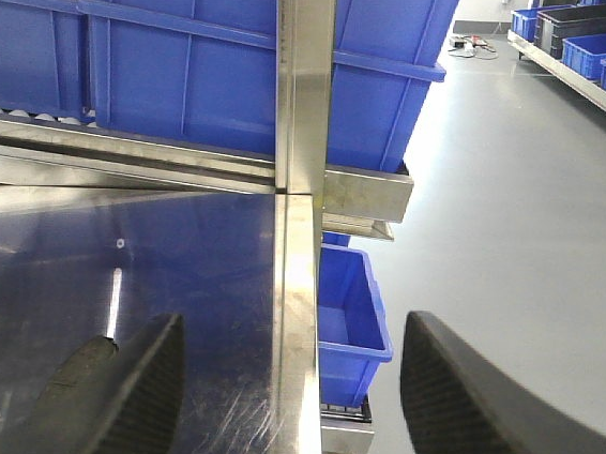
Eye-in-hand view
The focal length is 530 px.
the point at (104, 127) depth (from camera): 740 mm
lens-to-point at (520, 365) distance: 1567 mm
the point at (104, 127)–the point at (184, 9) distance: 204 mm
nearer of the point at (495, 276) and the point at (184, 9): the point at (184, 9)
the point at (212, 442) z-depth: 378 mm
deeper object, the point at (33, 100) vs the point at (52, 450): the point at (33, 100)
true distance the point at (495, 276) to the point at (520, 365): 435 mm
range the point at (212, 442) to the point at (52, 450): 337 mm
